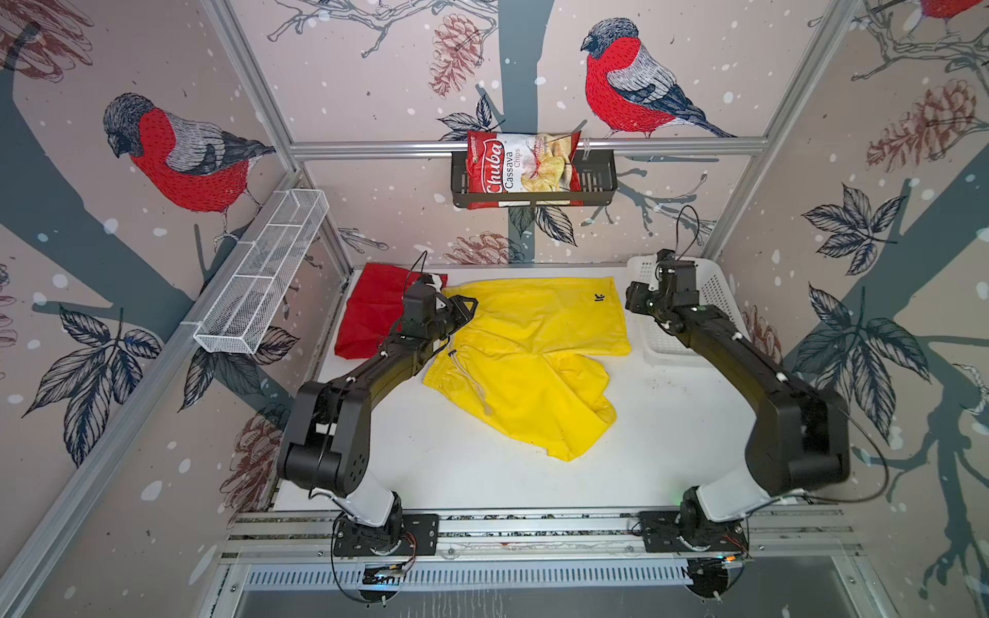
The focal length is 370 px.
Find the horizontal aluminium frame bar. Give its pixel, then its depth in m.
(665, 148), 0.967 m
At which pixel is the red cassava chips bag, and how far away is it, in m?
(498, 163), 0.910 m
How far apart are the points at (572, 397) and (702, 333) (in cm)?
37.3
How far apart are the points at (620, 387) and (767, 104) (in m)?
0.772
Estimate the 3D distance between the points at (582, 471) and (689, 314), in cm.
43.4
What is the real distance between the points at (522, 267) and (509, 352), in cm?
39.3
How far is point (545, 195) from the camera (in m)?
0.911
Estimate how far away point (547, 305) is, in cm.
112.4
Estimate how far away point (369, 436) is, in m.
0.501
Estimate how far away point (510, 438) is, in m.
0.861
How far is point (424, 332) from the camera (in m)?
0.724
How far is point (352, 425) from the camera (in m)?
0.469
